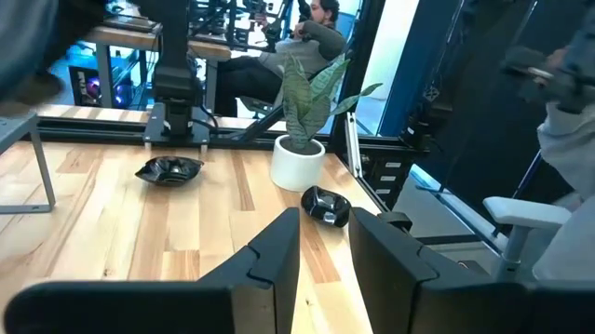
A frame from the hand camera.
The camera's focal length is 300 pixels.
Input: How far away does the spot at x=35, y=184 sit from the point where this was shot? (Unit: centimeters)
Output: 44.3 cm
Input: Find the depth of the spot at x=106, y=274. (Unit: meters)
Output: 0.336 m
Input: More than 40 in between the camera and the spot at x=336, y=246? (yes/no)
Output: no
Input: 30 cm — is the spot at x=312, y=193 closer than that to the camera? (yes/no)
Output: no
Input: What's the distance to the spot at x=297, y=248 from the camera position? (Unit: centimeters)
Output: 9.1 cm
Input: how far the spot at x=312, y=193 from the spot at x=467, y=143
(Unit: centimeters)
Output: 206.8 cm
